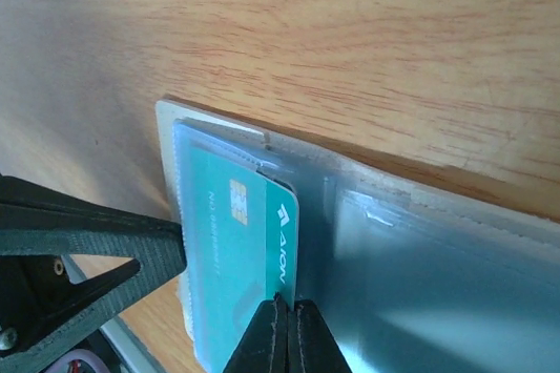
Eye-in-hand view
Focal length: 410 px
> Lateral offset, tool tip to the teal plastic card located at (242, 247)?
Left by 1.2 centimeters.
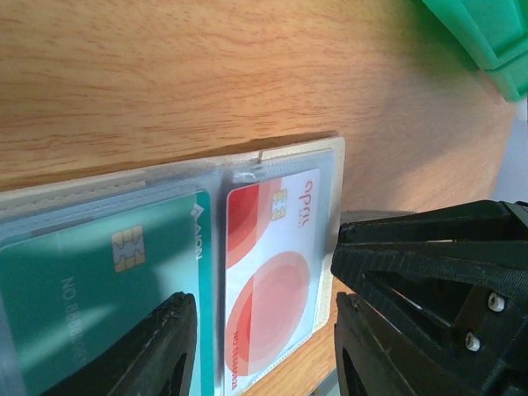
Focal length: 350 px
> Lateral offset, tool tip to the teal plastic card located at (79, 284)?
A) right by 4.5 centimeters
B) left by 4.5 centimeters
B
